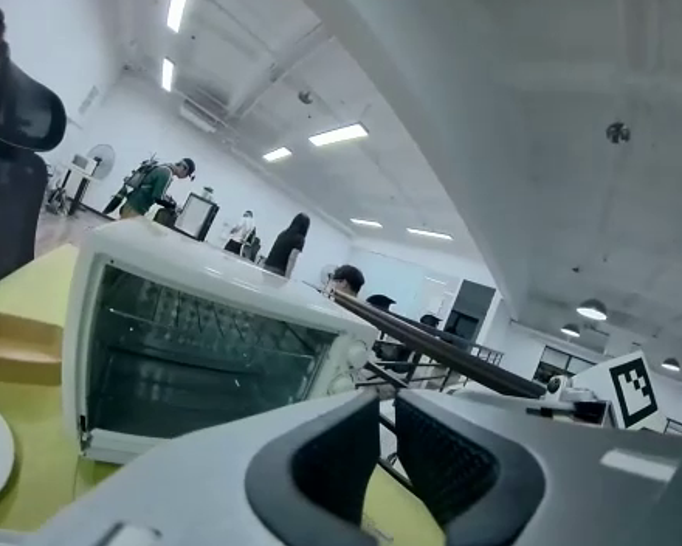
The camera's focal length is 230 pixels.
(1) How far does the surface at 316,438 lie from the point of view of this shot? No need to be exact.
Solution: 6 centimetres
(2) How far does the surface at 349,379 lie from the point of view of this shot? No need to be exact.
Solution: 40 centimetres
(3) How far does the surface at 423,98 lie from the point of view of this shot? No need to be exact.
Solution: 114 centimetres
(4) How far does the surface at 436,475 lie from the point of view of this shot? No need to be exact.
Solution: 7 centimetres
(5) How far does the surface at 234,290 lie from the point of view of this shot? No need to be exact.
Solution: 27 centimetres
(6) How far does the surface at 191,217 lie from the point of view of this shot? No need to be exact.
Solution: 244 centimetres
